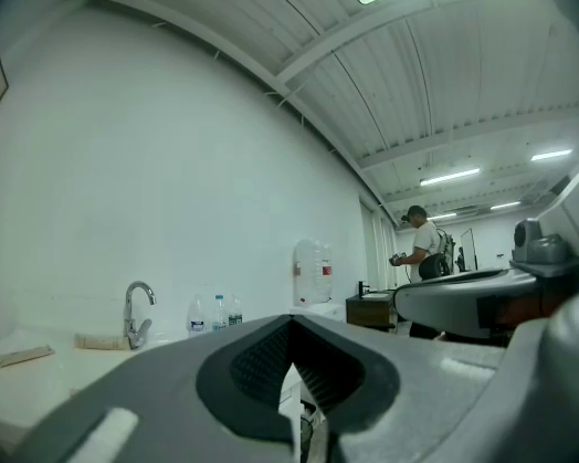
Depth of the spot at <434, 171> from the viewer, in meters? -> 2.621 meters
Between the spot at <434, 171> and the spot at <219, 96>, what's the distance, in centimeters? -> 381.2 centimeters
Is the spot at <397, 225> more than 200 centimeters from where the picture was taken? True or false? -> True
